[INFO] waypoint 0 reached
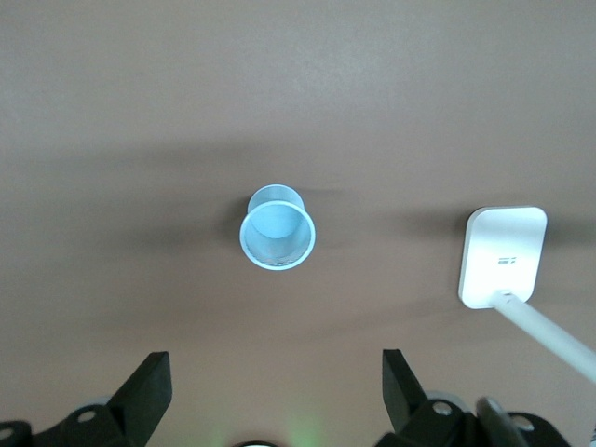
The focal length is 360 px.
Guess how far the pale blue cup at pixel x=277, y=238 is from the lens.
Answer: approx. 53.1 centimeters
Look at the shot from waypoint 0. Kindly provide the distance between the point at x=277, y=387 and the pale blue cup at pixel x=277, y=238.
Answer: approx. 27.9 centimeters
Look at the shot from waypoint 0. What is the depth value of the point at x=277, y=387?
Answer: approx. 62.4 centimeters
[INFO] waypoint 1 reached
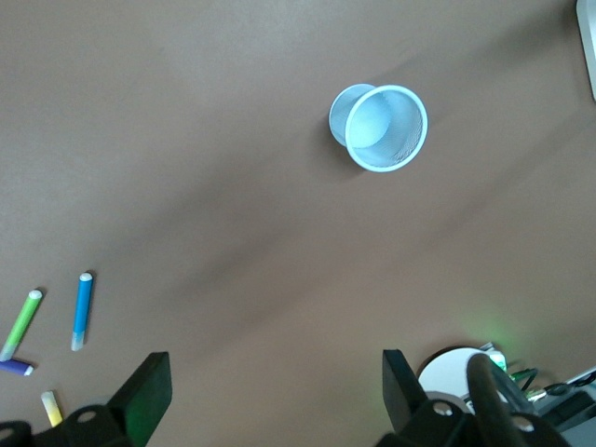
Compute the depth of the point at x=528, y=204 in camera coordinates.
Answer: approx. 54.4 centimeters
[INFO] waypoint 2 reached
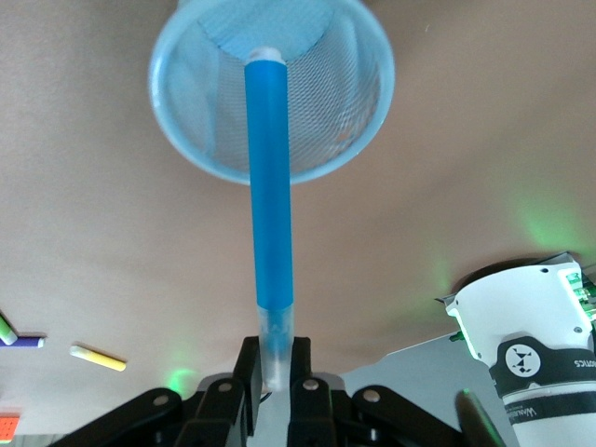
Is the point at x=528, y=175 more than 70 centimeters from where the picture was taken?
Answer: no
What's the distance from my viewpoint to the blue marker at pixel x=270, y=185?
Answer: approx. 12.9 centimeters
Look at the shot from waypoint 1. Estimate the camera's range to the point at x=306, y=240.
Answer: approx. 52.4 centimeters
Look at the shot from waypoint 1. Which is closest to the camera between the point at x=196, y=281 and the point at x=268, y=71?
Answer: the point at x=268, y=71
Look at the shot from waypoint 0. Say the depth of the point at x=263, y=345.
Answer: approx. 59.4 centimeters
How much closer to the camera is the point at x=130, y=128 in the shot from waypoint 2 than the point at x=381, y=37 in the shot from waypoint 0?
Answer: 20.8 centimeters
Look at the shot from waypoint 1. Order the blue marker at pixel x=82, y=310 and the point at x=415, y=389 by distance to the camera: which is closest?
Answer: the point at x=415, y=389
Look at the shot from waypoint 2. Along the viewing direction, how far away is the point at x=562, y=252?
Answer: approx. 46.8 centimeters
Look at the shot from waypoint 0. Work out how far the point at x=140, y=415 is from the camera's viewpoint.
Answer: approx. 12.1 centimeters
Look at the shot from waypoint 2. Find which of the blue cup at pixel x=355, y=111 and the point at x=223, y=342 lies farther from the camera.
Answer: the point at x=223, y=342
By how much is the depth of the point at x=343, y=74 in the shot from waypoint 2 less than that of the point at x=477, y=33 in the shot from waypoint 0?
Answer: 29.4 centimeters
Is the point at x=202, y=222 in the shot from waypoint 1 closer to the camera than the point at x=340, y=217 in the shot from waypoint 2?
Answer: no
